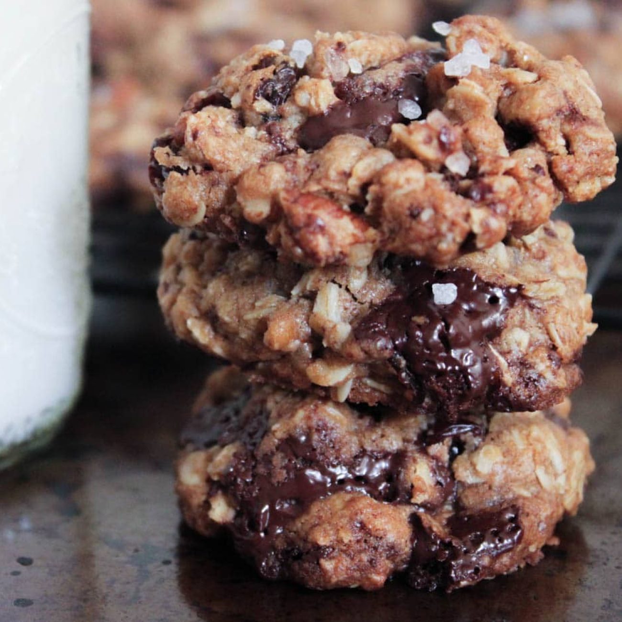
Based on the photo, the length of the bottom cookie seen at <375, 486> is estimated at 6.7 centimetres.
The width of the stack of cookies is 6.9 centimetres.
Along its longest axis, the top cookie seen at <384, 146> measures 7.2 centimetres.
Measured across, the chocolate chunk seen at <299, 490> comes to 3.0 centimetres.
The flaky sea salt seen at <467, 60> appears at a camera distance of 23.1 centimetres.
